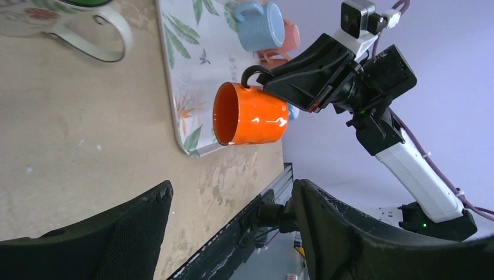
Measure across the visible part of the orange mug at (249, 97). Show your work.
Real span ≈ 10.0 cm
Endpoints: (248, 67), (252, 143)
Span in pixels = √((252 − 248)² + (143 − 67)²) = 76 px
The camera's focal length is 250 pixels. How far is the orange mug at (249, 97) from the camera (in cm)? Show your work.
Distance from the camera = focal length × real span / span in pixels = 250 × 10.0 / 76 = 32.9 cm
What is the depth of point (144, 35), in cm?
36.2
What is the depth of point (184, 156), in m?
0.437
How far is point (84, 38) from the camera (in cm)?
28.8
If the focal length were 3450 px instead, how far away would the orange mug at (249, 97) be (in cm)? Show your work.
Distance from the camera = focal length × real span / span in pixels = 3450 × 10.0 / 76 = 453.9 cm
